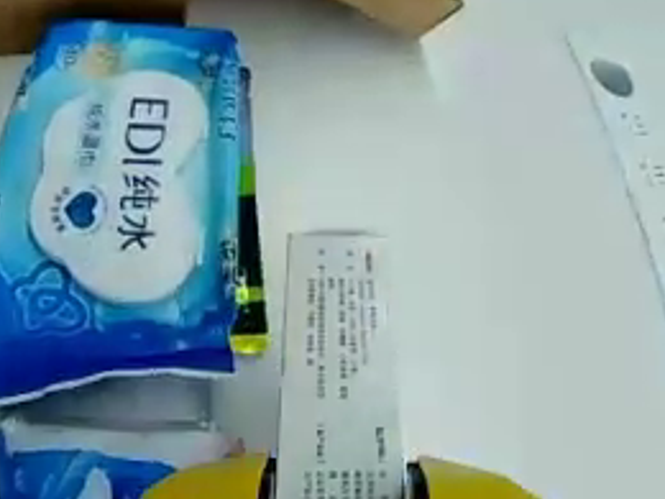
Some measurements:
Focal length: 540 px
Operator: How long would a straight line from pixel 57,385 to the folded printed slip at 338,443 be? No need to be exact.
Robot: 117 mm
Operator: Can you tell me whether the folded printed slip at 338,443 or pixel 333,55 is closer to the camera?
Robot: The folded printed slip at 338,443
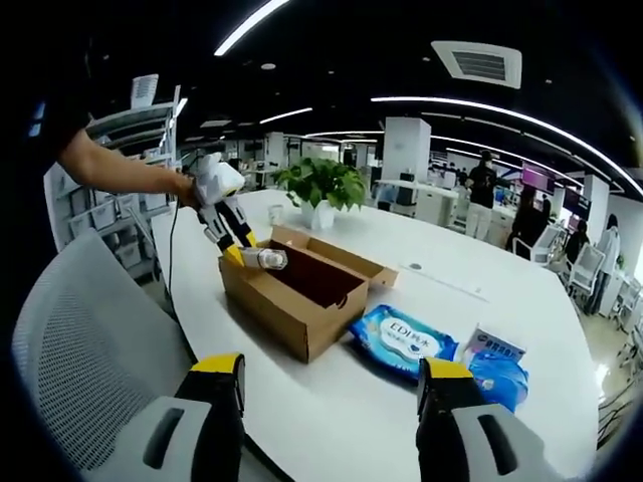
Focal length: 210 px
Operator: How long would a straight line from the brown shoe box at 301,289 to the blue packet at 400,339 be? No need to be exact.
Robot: 257 mm
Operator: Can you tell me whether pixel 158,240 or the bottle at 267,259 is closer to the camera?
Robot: The bottle at 267,259
